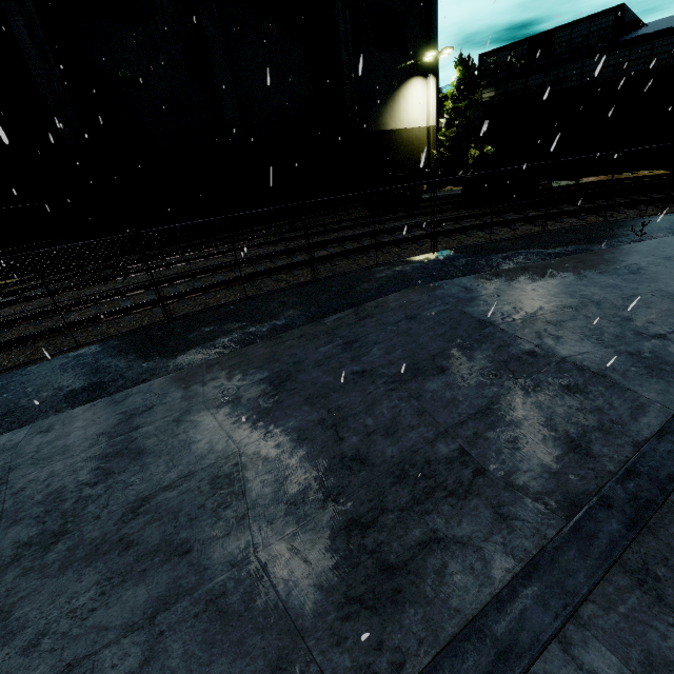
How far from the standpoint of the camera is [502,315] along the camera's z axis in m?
5.82

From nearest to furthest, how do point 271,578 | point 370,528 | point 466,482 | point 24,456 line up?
point 271,578 < point 370,528 < point 466,482 < point 24,456

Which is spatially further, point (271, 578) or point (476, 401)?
point (476, 401)

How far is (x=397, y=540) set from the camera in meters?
2.63

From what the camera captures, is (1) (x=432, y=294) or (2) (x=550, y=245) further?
(2) (x=550, y=245)

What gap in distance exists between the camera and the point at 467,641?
2020mm

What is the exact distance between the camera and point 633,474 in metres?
2.84

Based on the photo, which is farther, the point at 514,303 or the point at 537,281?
the point at 537,281

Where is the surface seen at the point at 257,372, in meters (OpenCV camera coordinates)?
(-1.23, 0.55, 5.21)

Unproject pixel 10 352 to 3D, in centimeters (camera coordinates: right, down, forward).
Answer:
(-713, 33, 735)

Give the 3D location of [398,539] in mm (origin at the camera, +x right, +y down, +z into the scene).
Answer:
(482, 1587, 2639)

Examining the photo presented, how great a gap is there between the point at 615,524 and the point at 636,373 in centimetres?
234

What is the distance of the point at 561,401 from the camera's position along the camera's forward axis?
3.75 meters

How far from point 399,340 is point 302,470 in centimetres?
283

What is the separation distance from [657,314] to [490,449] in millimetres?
4157

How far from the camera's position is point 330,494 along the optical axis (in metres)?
3.09

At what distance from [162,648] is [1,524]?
7.79 ft

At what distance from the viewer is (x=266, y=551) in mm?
2695

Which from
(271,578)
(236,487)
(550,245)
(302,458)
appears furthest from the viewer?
(550,245)

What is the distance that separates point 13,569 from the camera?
9.34ft

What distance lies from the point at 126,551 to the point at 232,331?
4790mm

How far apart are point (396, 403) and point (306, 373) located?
150cm

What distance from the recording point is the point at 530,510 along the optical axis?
2707mm
